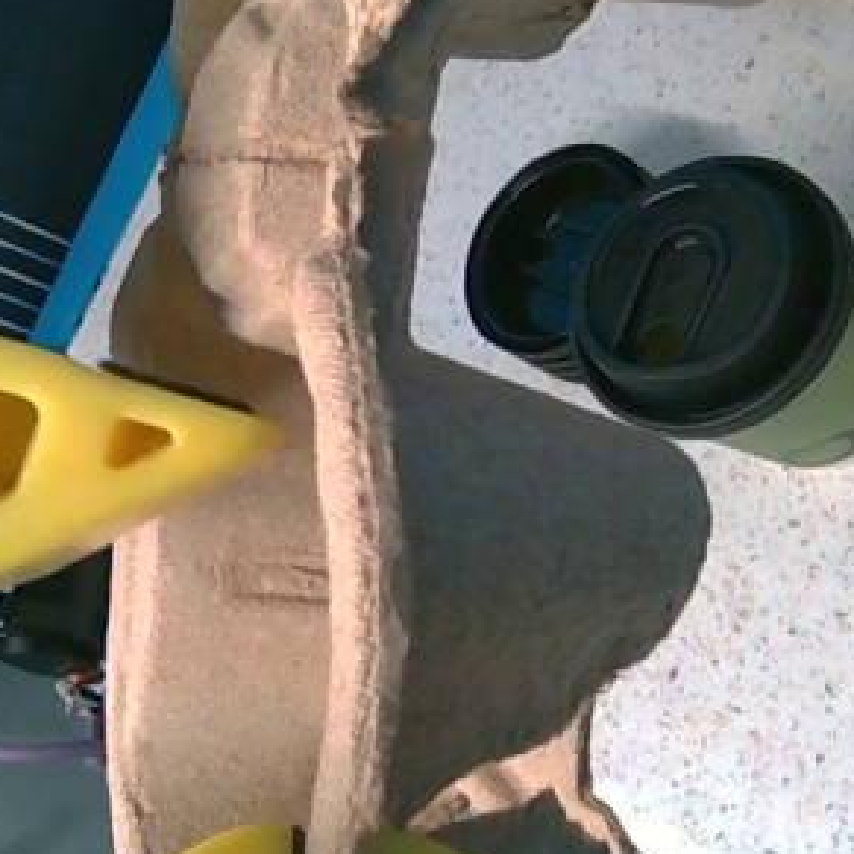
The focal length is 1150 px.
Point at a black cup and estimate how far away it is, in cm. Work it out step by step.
Pixel: (532, 242)
Opposite edges: (510, 353), (583, 146)
Span in the image = √((583 − 510)² + (353 − 146)²) = 219 px
True span ≈ 8.9 cm
Depth = focal length × true span ÷ span in the image = 1150 × 8.9 ÷ 219 = 46.7 cm
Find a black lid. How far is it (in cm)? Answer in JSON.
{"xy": [714, 294], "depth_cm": 33.5}
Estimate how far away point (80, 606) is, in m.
0.544
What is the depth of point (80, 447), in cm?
10.6
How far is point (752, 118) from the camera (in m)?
0.475
